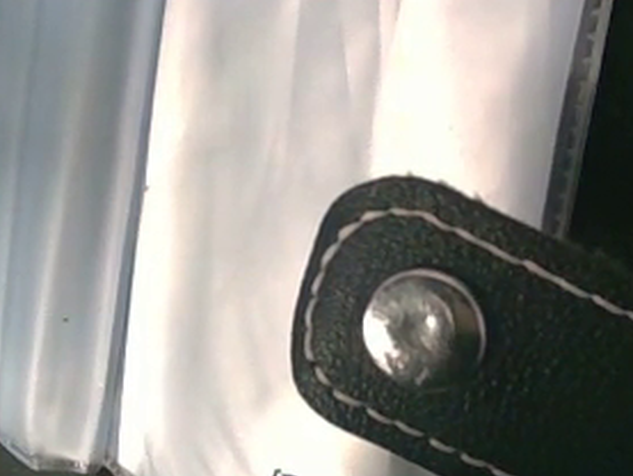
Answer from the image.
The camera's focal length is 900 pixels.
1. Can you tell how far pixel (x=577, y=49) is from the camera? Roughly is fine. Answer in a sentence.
Pixel (x=577, y=49) is at a depth of 8cm.
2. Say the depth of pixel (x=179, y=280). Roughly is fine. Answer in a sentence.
Measured from the camera, pixel (x=179, y=280) is 12cm away.
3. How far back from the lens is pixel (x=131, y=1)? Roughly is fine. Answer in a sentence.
The picture puts pixel (x=131, y=1) at a depth of 12cm.
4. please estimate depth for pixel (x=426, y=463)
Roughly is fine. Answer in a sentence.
Judging by eye, pixel (x=426, y=463) is 7cm from the camera.
